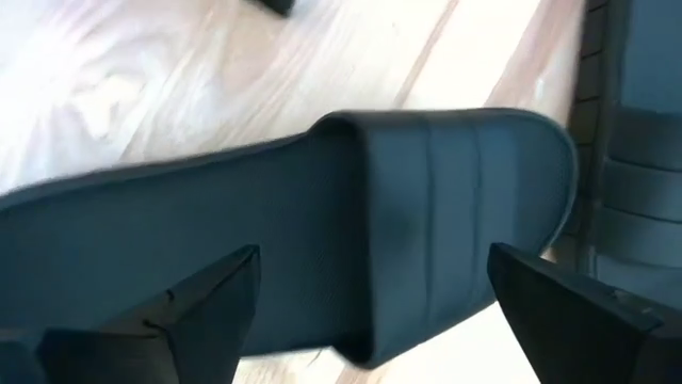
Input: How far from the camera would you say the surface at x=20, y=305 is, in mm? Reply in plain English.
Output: Measured from the camera, the surface at x=20, y=305 is 134 mm away.
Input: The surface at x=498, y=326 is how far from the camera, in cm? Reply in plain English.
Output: The camera sees the surface at x=498, y=326 at a depth of 21.4 cm.
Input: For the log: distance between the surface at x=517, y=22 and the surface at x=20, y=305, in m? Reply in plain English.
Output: The segment joining the surface at x=517, y=22 and the surface at x=20, y=305 has a length of 0.274 m.
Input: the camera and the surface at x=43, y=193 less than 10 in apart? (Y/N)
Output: Y
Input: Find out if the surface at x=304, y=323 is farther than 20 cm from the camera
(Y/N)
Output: N
